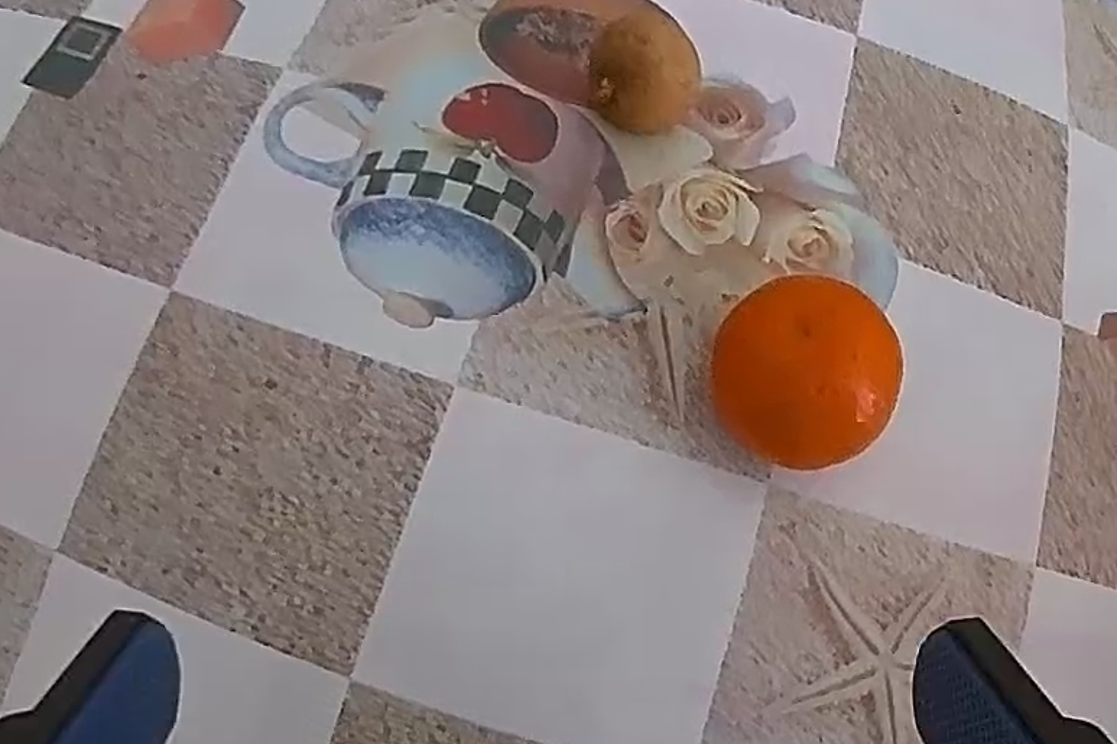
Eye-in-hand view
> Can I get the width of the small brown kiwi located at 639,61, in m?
0.025 m
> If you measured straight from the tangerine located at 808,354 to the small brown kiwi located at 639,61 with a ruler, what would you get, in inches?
2.9 in
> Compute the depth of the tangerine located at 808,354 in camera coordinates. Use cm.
15.1 cm
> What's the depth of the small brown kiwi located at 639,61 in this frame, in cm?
18.0 cm
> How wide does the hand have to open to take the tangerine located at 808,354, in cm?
3.6 cm
